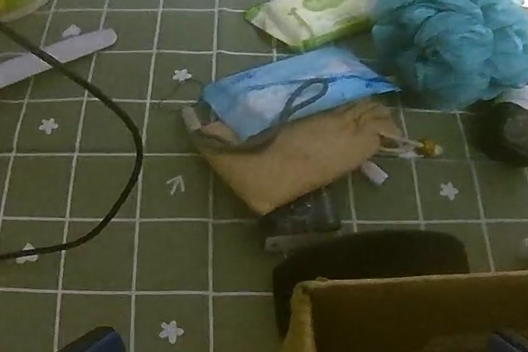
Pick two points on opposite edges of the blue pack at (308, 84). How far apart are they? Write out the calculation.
Real size ≈ 12.5 cm
Edges: (208, 117), (368, 65)
Size in pixels = √((368 − 208)² + (117 − 65)²) = 168 px
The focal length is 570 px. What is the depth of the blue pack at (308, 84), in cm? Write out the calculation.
Depth = focal length × real size / size in pixels = 570 × 12.5 / 168 = 42.4 cm
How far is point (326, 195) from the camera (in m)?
0.357
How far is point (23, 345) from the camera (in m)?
0.307
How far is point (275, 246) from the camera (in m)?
0.348
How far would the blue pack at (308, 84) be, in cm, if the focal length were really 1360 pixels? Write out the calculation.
Depth = focal length × real size / size in pixels = 1360 × 12.5 / 168 = 101.2 cm
